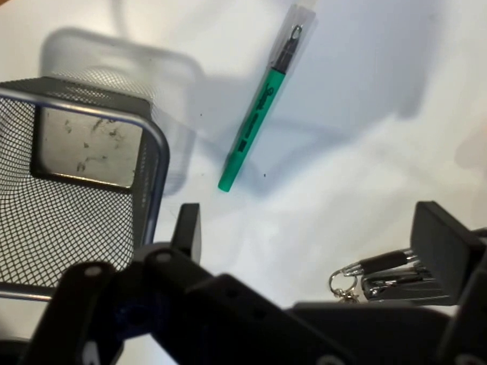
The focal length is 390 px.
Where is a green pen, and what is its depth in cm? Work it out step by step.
Pixel: (269, 89)
Edge pixels: (220, 189), (300, 24)
Apparent size = √((300 - 220)² + (189 - 24)²) = 183 px
Real size ≈ 12.5 cm
Depth = focal length · real size / apparent size = 390 · 12.5 / 183 = 26.6 cm
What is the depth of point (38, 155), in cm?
26.5
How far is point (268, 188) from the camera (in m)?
0.298
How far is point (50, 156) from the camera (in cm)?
26.7
